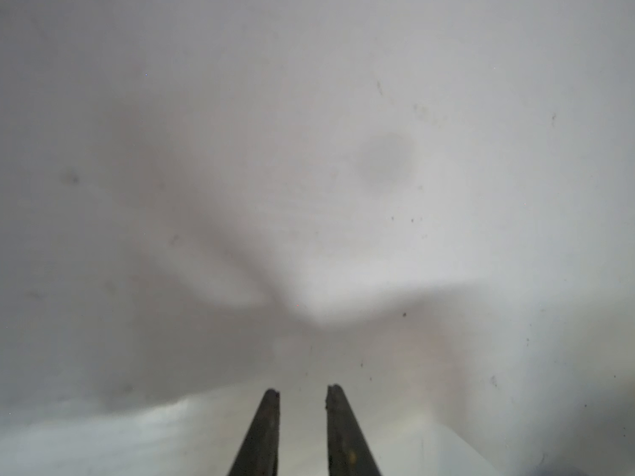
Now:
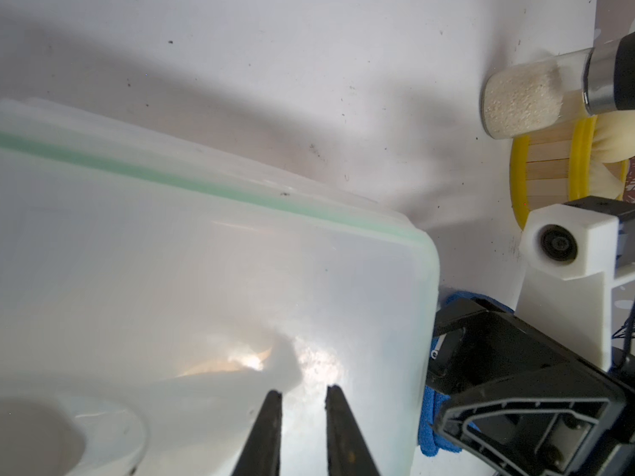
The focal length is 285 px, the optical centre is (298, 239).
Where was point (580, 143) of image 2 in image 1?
out of view
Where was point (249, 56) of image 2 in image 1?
[465, 306]
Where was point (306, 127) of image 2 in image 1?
[493, 358]
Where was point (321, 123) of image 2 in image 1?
[507, 352]
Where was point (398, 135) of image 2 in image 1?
[570, 345]
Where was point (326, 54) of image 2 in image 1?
[529, 285]
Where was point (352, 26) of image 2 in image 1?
[559, 251]
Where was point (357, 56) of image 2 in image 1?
[555, 279]
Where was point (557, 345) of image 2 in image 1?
out of view
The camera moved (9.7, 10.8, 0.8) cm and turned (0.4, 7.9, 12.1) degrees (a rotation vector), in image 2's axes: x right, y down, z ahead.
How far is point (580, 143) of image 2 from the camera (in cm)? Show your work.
Same point in image 1: out of view, so can't triangulate
Estimated depth ≈ 28.3 cm
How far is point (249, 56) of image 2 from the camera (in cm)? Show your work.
Same point in image 1: (465, 306)
Lens distortion: small, but non-square pixels can throw off triangulation
Estimated depth ≈ 15.2 cm
